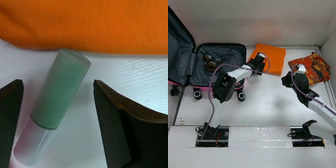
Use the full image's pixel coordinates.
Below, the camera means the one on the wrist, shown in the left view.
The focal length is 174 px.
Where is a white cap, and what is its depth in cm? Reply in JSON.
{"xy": [31, 143], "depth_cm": 16.2}
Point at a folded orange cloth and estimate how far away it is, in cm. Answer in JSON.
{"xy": [90, 0], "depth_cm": 13.4}
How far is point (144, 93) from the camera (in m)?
0.166
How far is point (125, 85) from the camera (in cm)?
16.8
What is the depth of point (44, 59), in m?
0.177
